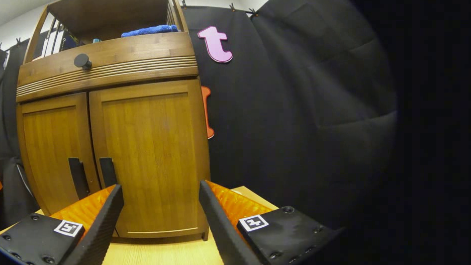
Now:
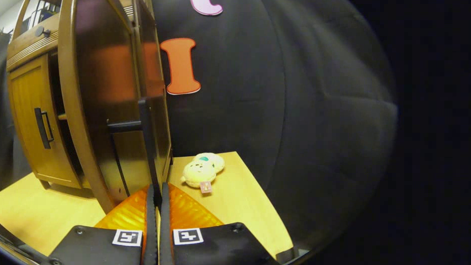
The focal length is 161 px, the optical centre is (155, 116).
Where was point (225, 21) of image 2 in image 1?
[235, 68]
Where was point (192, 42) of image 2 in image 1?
[208, 90]
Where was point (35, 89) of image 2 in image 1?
[63, 132]
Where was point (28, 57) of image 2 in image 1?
[57, 90]
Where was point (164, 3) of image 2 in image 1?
hidden
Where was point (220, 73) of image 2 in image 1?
[232, 118]
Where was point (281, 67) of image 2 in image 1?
[280, 107]
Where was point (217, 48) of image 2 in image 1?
[229, 94]
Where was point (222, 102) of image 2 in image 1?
[233, 144]
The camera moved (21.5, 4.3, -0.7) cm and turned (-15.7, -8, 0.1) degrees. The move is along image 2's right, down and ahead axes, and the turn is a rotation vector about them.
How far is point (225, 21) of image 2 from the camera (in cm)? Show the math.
Match in image 1: (235, 68)
Lens distortion: too large to triangulate
Depth by eye ~ 67.2 cm
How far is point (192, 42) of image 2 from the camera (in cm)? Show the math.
Match in image 1: (208, 90)
Lens distortion: too large to triangulate
Depth by eye ~ 74.3 cm
